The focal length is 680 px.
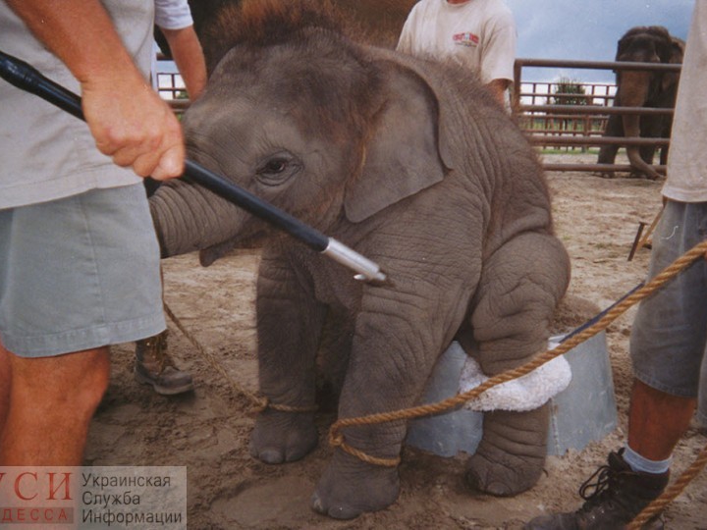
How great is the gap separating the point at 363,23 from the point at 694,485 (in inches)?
134

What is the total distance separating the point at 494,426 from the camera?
2336 millimetres

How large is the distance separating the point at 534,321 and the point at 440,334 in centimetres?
36

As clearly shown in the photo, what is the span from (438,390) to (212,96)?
4.07 ft

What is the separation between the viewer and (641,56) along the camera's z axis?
10.8 meters

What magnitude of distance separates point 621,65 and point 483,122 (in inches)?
320

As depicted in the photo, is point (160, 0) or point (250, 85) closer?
point (250, 85)

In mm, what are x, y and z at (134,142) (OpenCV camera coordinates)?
(-351, -196, 1081)

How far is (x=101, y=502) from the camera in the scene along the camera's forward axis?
2033 mm

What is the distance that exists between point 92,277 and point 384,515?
1.29 meters

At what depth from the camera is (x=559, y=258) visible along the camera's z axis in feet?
7.93

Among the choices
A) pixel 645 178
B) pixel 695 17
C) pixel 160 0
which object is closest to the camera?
pixel 695 17

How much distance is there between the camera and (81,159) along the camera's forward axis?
1219mm

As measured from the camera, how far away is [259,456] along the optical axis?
93.6 inches

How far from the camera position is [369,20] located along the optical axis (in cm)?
499

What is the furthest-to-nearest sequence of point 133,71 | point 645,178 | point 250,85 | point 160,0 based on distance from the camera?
point 645,178 > point 160,0 > point 250,85 > point 133,71

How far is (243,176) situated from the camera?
2.04 m

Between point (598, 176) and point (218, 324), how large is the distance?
7.98 meters

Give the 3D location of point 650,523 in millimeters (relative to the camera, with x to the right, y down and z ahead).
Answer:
(864, 752, 1964)

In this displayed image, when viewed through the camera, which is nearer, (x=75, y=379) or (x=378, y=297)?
(x=75, y=379)

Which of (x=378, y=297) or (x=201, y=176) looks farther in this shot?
(x=378, y=297)

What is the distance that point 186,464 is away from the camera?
2303mm

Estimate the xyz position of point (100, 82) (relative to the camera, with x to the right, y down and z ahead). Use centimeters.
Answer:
(-40, -29, 106)
